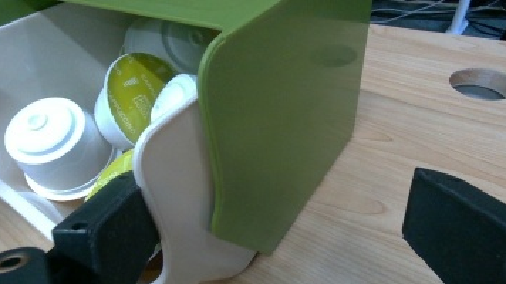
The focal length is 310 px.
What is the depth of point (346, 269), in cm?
16.7
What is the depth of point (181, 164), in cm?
8.3
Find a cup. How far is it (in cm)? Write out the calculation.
Pixel: (60, 151)
Opposite edges: (24, 174), (94, 122)
Size in the image = √((94 - 24)² + (174 - 122)²) = 87 px
True size ≈ 4.1 cm
Distance from the camera = focal length · true size / size in the image = 310 · 4.1 / 87 = 14.6 cm
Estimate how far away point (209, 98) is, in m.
0.085
